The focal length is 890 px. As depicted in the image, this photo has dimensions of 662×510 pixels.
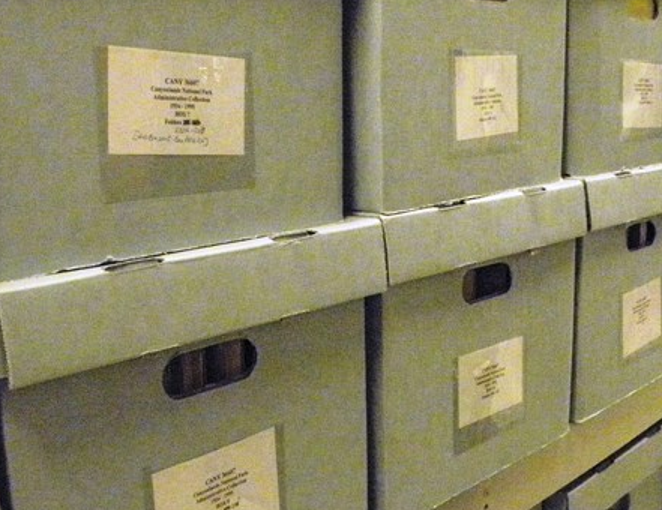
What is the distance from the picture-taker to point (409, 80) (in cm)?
67

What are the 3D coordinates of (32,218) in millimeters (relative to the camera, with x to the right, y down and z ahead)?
(-157, -19, 479)

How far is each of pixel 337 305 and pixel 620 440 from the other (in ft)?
1.78

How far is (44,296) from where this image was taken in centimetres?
47

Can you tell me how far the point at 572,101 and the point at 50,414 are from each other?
608 mm

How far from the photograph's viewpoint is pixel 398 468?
716mm

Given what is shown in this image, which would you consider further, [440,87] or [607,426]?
[607,426]

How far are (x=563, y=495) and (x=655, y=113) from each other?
45cm

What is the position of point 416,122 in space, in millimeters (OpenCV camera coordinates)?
(66, -101, 683)

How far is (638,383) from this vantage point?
103 cm

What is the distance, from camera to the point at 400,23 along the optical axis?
0.66 meters

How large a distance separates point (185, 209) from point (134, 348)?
0.10 m

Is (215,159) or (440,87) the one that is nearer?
(215,159)

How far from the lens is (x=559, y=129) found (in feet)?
2.79

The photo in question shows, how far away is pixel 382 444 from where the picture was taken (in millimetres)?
702

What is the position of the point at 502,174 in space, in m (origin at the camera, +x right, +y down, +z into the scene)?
(0.15, -0.07, 0.78)

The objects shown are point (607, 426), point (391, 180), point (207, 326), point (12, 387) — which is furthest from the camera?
point (607, 426)

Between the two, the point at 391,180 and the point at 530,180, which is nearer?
the point at 391,180

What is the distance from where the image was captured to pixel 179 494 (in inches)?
21.9

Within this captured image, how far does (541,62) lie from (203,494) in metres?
0.49

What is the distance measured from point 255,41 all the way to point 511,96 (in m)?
0.29

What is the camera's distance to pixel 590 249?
0.91 meters

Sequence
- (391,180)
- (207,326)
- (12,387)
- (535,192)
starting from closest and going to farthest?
(12,387) < (207,326) < (391,180) < (535,192)
